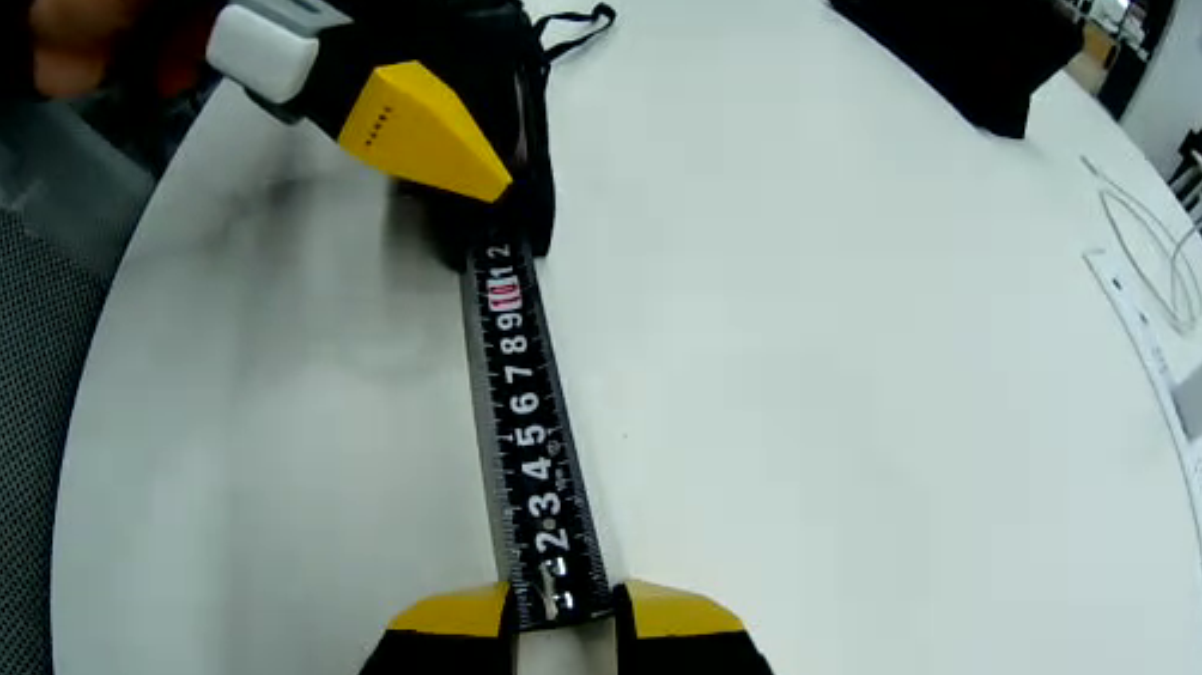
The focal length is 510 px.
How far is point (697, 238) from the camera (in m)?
0.19
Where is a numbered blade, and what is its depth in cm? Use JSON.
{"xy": [549, 549], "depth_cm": 11.7}
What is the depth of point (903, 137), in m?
0.23
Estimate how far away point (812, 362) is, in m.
0.16
